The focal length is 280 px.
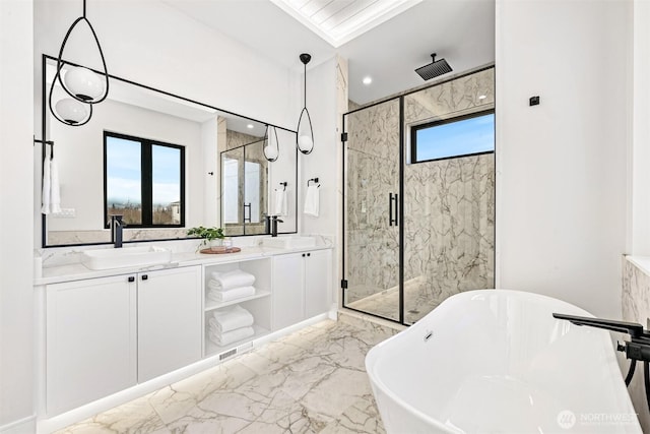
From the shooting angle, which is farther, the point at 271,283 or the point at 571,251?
the point at 271,283

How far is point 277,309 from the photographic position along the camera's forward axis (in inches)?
101

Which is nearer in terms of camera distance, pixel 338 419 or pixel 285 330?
pixel 338 419

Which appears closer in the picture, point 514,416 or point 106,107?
point 514,416

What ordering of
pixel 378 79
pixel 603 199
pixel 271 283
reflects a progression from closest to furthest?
pixel 603 199 < pixel 271 283 < pixel 378 79

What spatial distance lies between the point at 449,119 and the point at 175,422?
3.19 meters

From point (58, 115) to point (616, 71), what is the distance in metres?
3.42

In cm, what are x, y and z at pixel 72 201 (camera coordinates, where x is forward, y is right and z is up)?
(182, -164, 10)

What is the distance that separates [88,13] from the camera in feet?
6.26

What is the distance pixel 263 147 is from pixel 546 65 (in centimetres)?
244

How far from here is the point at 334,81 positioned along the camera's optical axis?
3061mm

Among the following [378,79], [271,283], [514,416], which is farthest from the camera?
[378,79]

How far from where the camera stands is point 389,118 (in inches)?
116

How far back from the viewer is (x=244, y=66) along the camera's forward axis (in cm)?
283

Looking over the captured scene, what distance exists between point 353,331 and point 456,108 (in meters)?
2.38

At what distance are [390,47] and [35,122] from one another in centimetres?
293

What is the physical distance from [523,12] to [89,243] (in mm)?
3411

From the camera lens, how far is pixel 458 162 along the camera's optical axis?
2791mm

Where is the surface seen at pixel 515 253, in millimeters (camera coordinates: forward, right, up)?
(2043, 1389, -267)

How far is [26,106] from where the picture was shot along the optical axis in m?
1.41

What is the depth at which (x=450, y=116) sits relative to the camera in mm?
2742

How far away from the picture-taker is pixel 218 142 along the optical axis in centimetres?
261

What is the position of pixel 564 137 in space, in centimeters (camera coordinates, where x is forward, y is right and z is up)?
(186, 159, 53)
